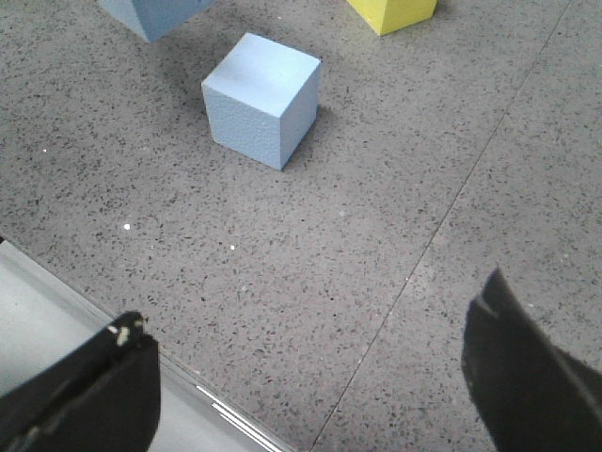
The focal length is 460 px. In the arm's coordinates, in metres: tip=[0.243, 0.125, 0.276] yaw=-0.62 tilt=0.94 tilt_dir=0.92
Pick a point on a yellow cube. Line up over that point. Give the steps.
Yellow cube: at (388, 16)
Spot straight below the gripper: (300, 439)
Error right in the image ≈ 0.081 m
Error up in the image ≈ 0.331 m
Image right, in the arm's axes = (cos(yaw), sin(yaw)) = (cos(-0.62), sin(-0.62)) = (0.814, -0.581)
Image up, in the arm's axes = (-sin(yaw), cos(yaw)) = (0.581, 0.814)
Move = error right × image right + error up × image up = 0.081 × (0.814, -0.581) + 0.331 × (0.581, 0.814) = (0.258, 0.222) m
New position = tip + move = (0.243, 0.125) + (0.258, 0.222) = (0.501, 0.347) m
Length of the move = √(0.258² + 0.222²) = 0.340 m
Already lined up (within 0.02 m)? 0.340 ≥ 0.02, so no
